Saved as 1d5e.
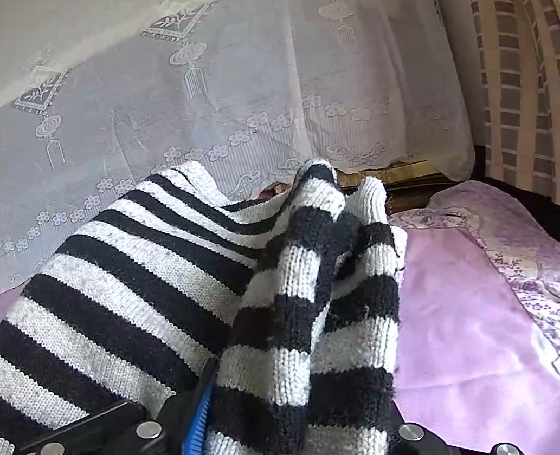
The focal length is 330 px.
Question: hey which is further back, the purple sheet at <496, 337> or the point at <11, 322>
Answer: the purple sheet at <496, 337>

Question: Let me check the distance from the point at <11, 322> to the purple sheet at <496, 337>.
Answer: 379 millimetres

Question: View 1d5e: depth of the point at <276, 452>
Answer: 68 millimetres

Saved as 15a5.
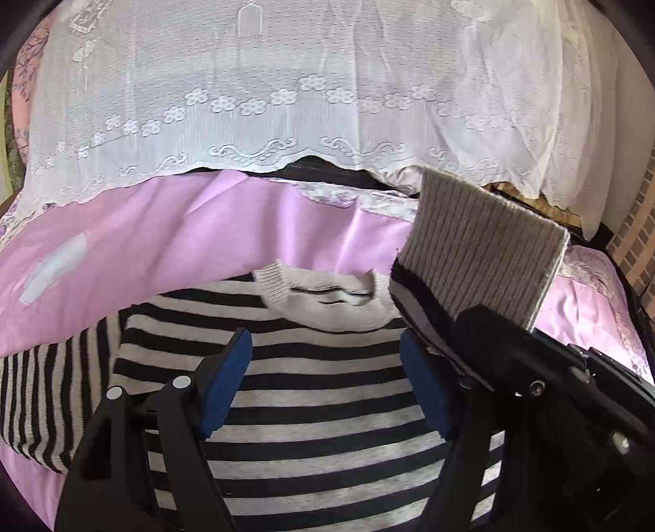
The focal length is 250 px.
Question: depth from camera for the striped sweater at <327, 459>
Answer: 141 millimetres

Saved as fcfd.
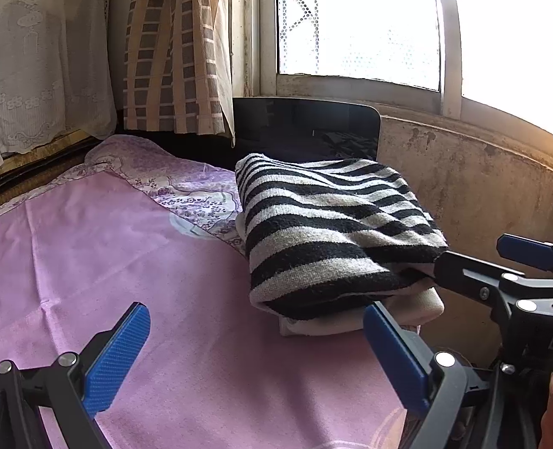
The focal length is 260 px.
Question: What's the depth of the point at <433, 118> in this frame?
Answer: 546 millimetres

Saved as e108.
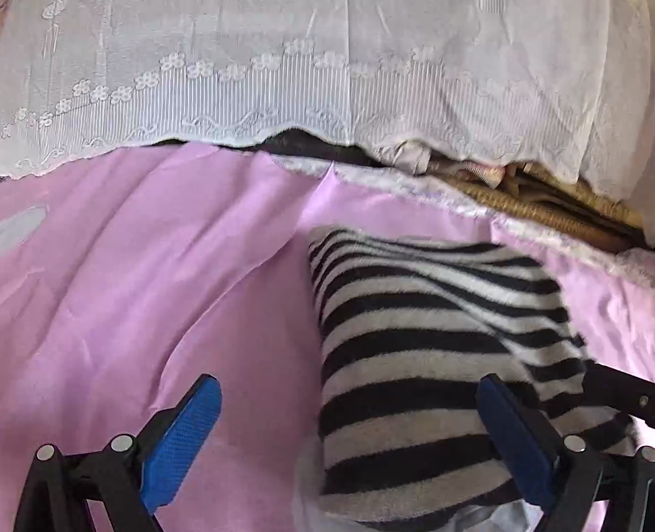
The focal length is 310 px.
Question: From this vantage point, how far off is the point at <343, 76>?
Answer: 480 millimetres

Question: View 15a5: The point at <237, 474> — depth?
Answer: 117 millimetres

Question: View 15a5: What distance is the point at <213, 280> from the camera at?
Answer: 245 millimetres

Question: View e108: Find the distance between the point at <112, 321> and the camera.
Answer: 181 millimetres

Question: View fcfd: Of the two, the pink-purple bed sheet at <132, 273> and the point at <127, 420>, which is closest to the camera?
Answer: the point at <127, 420>

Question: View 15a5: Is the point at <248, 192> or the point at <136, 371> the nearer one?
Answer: the point at <136, 371>

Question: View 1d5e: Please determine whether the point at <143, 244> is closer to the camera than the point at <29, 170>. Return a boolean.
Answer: true

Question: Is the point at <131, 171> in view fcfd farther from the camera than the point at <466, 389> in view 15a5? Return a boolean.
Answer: true

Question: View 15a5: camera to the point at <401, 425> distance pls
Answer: 168 millimetres

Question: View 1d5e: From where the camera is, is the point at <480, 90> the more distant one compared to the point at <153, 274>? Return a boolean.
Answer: true

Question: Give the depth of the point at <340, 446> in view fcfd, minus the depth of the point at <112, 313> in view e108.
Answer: -65 millimetres

